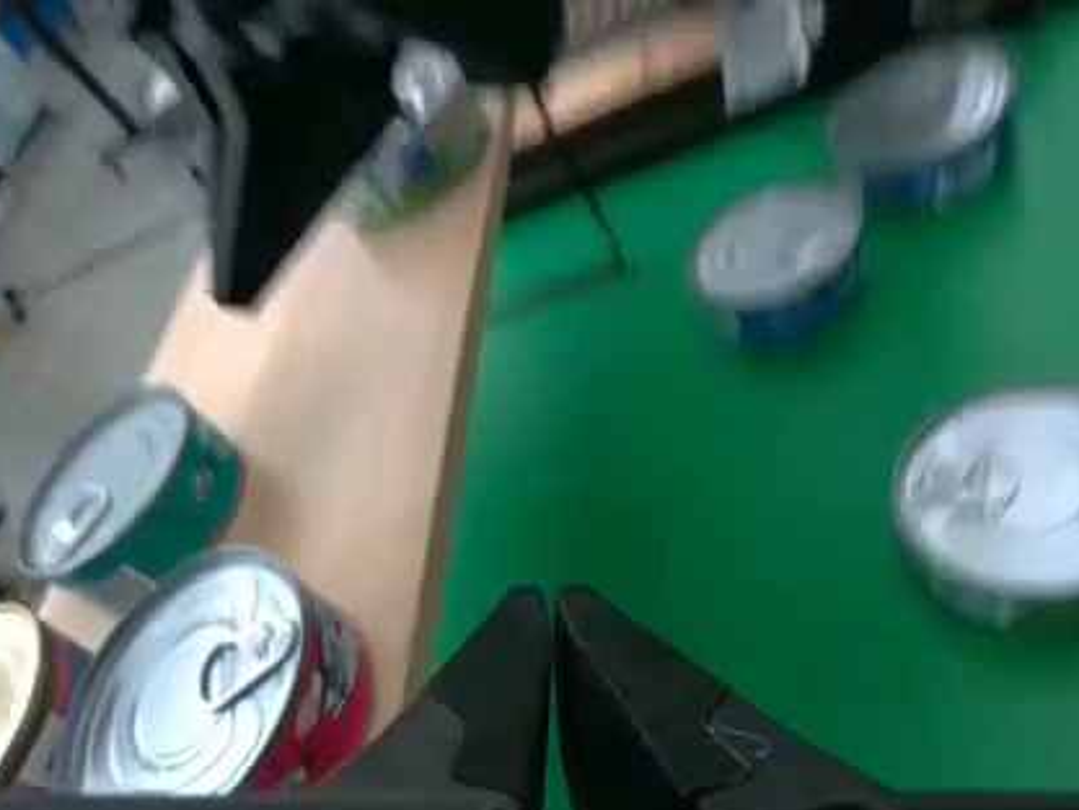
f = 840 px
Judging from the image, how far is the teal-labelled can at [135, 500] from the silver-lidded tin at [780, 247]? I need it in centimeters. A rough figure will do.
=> The estimated distance from the silver-lidded tin at [780, 247] to the teal-labelled can at [135, 500] is 32 centimeters.
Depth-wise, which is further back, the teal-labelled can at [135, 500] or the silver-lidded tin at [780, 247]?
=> In this photo, of the teal-labelled can at [135, 500] and the silver-lidded tin at [780, 247], the more distant one is the silver-lidded tin.
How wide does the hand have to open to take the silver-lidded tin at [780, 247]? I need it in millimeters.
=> To fit around the silver-lidded tin at [780, 247], the fingers should spread 80 millimeters.
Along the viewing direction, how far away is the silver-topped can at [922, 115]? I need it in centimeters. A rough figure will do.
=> From where the picture was taken, the silver-topped can at [922, 115] is about 41 centimeters away.
